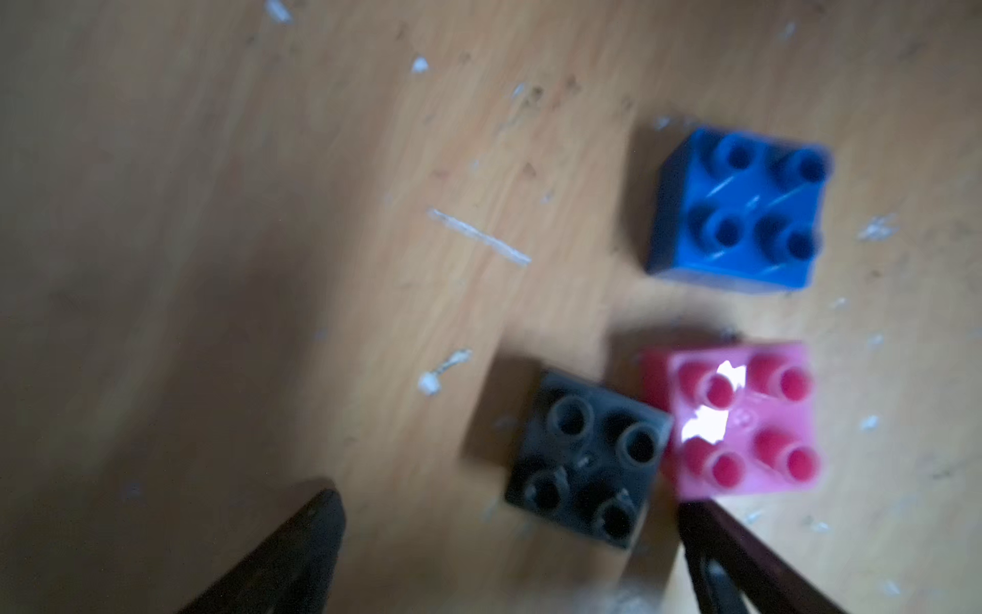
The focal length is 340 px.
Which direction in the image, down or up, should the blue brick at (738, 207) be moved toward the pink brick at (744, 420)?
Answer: Down
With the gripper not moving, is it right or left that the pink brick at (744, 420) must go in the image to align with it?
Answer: Left
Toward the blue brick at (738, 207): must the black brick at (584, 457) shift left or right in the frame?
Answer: Right
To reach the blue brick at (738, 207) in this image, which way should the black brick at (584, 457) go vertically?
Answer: Up
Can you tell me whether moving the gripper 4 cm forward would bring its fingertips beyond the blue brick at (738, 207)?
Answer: Yep
